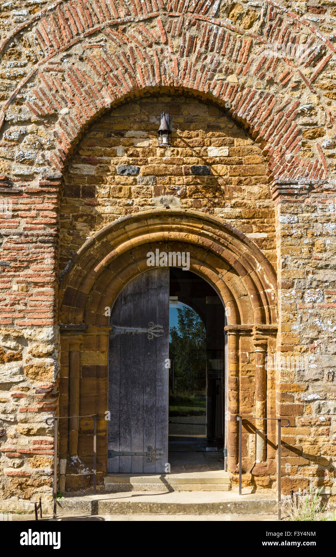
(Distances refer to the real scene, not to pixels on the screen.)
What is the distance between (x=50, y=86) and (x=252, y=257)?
2.81 m

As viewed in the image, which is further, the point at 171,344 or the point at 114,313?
the point at 171,344

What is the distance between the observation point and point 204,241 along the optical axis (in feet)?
16.4

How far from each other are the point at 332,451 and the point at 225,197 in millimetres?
2865

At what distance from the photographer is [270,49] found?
488 centimetres

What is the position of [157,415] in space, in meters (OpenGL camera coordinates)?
(-0.11, -1.55, -5.20)

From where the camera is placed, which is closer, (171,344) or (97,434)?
(97,434)

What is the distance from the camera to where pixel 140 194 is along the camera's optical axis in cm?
502

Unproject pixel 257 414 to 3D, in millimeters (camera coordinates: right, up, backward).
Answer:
(951, -1436, -4855)

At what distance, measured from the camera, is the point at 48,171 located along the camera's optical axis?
482 cm

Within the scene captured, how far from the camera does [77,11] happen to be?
4859mm

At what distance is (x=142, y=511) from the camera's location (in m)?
4.60

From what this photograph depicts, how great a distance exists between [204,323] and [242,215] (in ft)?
14.8

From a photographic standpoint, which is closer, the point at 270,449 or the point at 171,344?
the point at 270,449

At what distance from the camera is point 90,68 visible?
16.0 ft

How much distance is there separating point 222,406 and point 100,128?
14.8 ft

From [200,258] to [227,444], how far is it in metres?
2.10

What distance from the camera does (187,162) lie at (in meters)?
5.06

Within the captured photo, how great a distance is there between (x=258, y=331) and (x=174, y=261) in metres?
1.20

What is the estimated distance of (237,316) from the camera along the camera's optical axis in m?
5.06

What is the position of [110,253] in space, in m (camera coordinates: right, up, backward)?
(-0.62, 0.27, -4.98)
